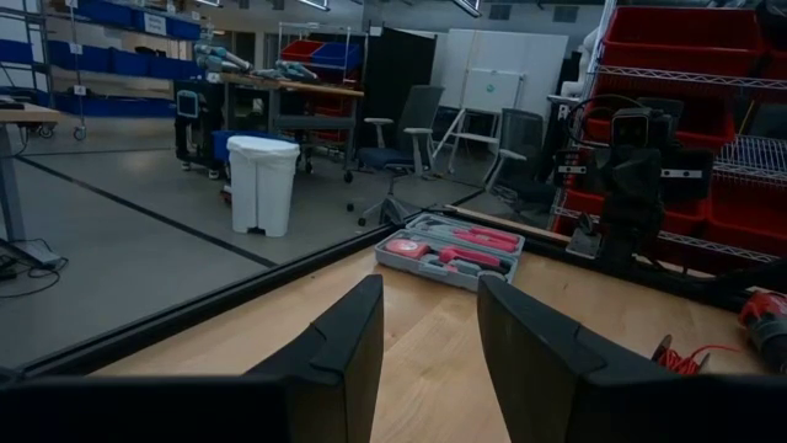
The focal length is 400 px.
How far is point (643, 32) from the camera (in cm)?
173.8
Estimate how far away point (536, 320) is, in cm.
7.8
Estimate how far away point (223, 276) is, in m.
2.117
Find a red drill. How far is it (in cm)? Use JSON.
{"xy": [764, 314], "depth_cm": 49.3}
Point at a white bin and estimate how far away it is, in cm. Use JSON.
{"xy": [263, 158], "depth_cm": 251.1}
